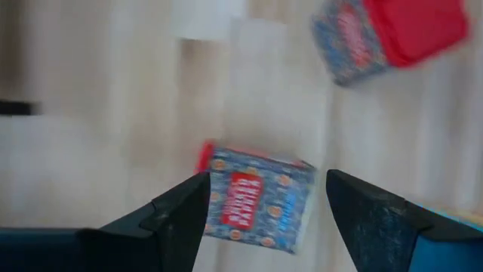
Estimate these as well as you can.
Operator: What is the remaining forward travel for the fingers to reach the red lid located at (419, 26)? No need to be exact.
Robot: around 5 centimeters
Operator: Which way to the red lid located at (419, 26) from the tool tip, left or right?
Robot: right
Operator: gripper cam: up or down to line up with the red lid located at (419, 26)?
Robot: up
